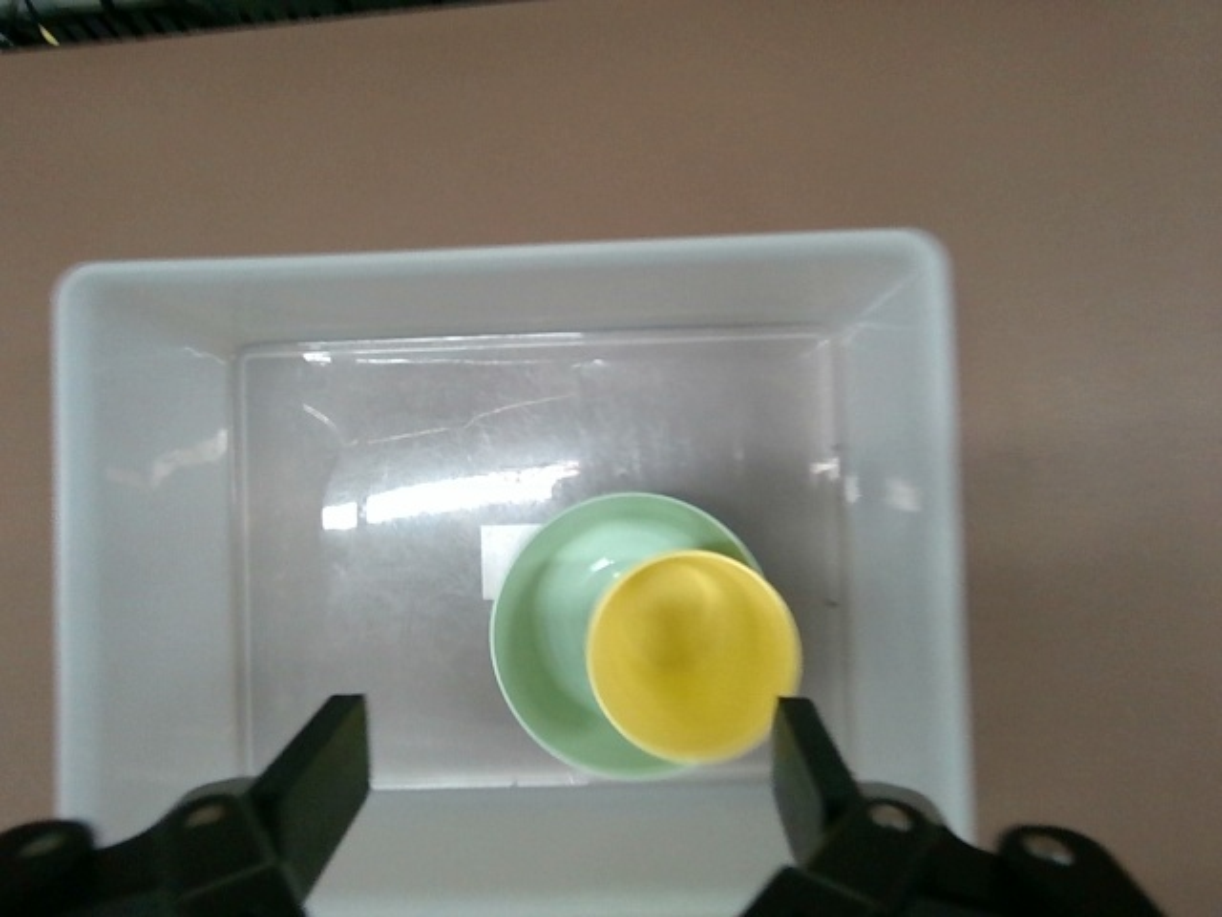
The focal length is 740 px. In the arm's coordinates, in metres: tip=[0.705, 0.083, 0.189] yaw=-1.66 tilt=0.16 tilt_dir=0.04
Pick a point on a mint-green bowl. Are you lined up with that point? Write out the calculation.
Mint-green bowl: pixel (600, 535)
Going straight down, the gripper lands at: (597, 654)
Gap right in the image ≈ -0.001 m
Gap up in the image ≈ 0.042 m
Image right, in the arm's axes = (cos(yaw), sin(yaw)) = (cos(-1.66), sin(-1.66)) = (-0.089, -0.996)
Image up, in the arm's axes = (-sin(yaw), cos(yaw)) = (0.996, -0.089)
Move = gap right · image right + gap up · image up = -0.001 · (-0.089, -0.996) + 0.042 · (0.996, -0.089) = (0.042, -0.003) m
New position = tip + move = (0.705, 0.083) + (0.042, -0.003) = (0.747, 0.080) m
Length of the move = √(0.042² + (-0.003)²) = 0.042 m
Lined up (within 0.02 m)? 0.042 ≥ 0.02, so no
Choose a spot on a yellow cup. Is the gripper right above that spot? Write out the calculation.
Yellow cup: pixel (694, 650)
Going straight down, the gripper lands at: (597, 654)
Gap right in the image ≈ 0.039 m
Gap up in the image ≈ -0.006 m
Image right, in the arm's axes = (cos(yaw), sin(yaw)) = (cos(-1.66), sin(-1.66)) = (-0.089, -0.996)
Image up, in the arm's axes = (-sin(yaw), cos(yaw)) = (0.996, -0.089)
Move = gap right · image right + gap up · image up = 0.039 · (-0.089, -0.996) + (-0.006) · (0.996, -0.089) = (-0.009, -0.038) m
New position = tip + move = (0.705, 0.083) + (-0.009, -0.038) = (0.696, 0.045) m
Length of the move = √((-0.009)² + (-0.038)²) = 0.039 m
Lined up (within 0.02 m)? 0.039 ≥ 0.02, so no
